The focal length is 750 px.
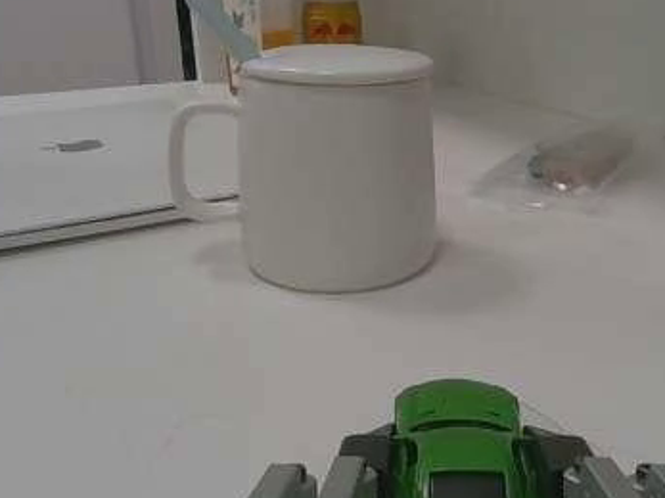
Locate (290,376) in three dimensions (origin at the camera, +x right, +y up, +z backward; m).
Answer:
(-0.015, -0.046, -0.271)

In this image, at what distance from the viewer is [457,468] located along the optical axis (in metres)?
0.178

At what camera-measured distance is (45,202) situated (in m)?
0.442

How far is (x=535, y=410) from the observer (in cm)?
24.3

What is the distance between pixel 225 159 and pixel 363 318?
0.801 ft

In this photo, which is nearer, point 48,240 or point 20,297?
point 20,297

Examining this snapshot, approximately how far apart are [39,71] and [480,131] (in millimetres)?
1811

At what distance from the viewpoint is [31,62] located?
2.140 meters

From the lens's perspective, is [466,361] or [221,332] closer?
[466,361]

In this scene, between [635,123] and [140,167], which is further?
[635,123]

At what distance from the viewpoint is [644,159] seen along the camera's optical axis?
52.6cm

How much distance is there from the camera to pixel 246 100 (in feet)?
1.074

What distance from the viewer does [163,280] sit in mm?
357

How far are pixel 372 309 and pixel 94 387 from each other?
0.113 m

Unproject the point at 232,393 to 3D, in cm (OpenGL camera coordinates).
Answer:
(-3.4, -5.0, -26.2)

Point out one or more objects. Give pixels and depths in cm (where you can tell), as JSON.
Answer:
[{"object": "silver laptop", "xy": [33, 169], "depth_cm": 50.6}, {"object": "white lidded mug", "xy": [340, 169], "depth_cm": 31.7}, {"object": "tiny green toy car", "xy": [457, 426]}]

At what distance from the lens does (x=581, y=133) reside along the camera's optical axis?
553 mm

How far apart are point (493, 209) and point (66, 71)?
198.3 cm
